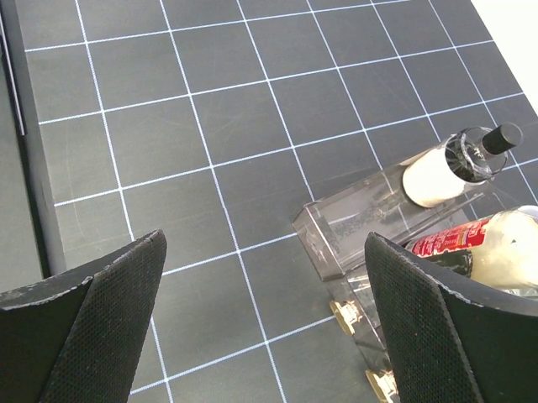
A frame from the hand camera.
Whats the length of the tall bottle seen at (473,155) 5.6 inches
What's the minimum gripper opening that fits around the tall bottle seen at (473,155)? 2.3 inches
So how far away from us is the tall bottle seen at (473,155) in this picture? 13.1 inches
